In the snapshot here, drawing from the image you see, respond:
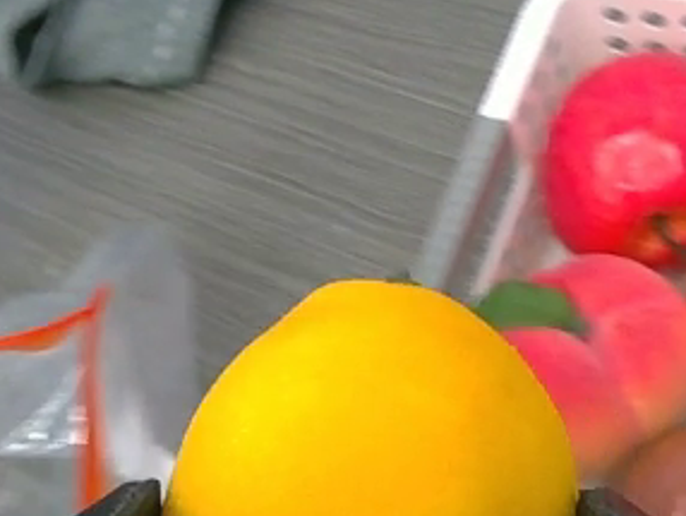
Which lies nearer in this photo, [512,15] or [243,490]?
[243,490]

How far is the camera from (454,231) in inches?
12.98

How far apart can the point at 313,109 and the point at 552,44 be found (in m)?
0.157

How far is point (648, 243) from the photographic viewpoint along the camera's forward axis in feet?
1.115

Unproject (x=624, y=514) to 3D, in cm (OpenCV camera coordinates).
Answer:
(3.9, 3.5, 12.4)

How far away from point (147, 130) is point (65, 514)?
0.689 ft

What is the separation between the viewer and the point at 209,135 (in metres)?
0.507

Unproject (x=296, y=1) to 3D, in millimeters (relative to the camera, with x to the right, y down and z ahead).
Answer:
(-24, -135, 529)

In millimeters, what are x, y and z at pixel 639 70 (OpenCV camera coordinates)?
(105, -65, 341)

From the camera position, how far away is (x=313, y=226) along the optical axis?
45.7 cm

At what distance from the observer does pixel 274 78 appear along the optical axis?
50.9 cm

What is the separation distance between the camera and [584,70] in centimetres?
38.4

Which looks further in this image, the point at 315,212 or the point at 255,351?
the point at 315,212

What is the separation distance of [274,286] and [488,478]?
33.1 cm

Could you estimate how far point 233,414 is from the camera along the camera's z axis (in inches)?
5.16

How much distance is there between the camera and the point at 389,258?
1.425 feet

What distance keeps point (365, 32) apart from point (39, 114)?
198 mm

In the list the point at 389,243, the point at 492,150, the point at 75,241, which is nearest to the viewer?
the point at 492,150

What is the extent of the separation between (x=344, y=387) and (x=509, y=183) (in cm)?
24.3

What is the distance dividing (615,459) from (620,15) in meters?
0.168

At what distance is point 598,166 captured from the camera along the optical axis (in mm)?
335

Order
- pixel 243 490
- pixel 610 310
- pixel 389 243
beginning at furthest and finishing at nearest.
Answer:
1. pixel 389 243
2. pixel 610 310
3. pixel 243 490
